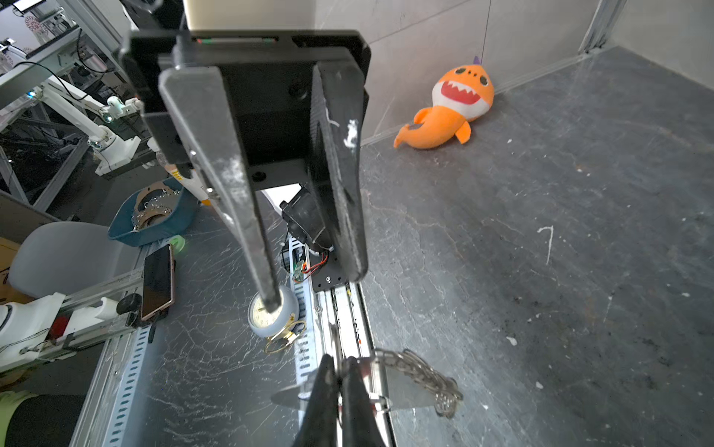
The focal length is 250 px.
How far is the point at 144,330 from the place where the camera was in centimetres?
53.9

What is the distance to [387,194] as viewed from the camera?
0.55 metres

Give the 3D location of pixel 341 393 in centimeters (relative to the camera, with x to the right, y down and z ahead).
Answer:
(0.0, 4.8, 7.7)

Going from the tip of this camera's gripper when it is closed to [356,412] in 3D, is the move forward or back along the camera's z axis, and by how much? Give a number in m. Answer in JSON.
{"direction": "back", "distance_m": 0.029}

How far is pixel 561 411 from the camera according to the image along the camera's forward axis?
0.30m

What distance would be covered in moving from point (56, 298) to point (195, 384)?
50.7cm

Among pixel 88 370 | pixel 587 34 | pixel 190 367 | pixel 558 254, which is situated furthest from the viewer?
pixel 587 34

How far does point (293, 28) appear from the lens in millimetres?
111

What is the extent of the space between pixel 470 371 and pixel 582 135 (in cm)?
47.6

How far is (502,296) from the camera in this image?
0.38m

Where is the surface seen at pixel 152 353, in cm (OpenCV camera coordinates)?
(-38.1, 24.6, 50.6)

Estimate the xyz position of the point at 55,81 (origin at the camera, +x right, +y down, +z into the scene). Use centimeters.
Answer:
(-93.7, -44.1, 82.3)

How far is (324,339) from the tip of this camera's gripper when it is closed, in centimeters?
35.7

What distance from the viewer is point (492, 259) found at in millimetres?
413

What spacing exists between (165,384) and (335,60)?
592 mm

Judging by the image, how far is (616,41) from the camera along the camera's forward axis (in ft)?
1.97

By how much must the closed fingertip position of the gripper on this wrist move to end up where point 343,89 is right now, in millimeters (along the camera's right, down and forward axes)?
(2, -100, 4)

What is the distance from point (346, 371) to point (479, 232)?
1.430 feet

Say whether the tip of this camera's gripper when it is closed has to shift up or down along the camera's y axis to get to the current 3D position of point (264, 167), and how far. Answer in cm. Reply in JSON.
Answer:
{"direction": "up", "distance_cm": 7.9}

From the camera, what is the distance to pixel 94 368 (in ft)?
1.80

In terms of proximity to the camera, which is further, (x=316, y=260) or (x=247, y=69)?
(x=316, y=260)

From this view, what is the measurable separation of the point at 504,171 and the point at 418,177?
6.39 inches

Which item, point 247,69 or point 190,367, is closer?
point 247,69

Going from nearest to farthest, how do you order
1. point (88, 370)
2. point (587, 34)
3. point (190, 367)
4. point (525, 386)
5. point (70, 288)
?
point (525, 386)
point (190, 367)
point (88, 370)
point (587, 34)
point (70, 288)

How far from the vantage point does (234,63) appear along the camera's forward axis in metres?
0.09

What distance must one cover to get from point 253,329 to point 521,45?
2.812 ft
